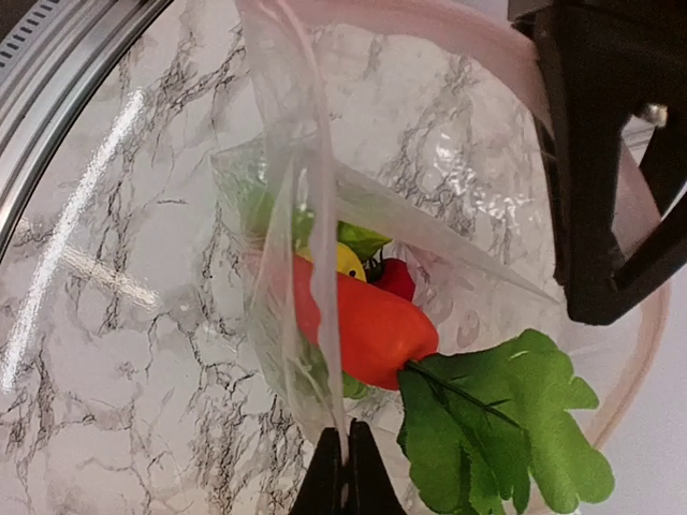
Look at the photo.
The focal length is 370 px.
The spot at column 143, row 273 is at a depth of 0.282 metres.
The spot at column 205, row 423 is at a depth of 0.293 metres.
The spot at column 581, row 209 is at a depth of 0.062 metres.
The spot at column 403, row 168 is at a depth of 0.404 metres.
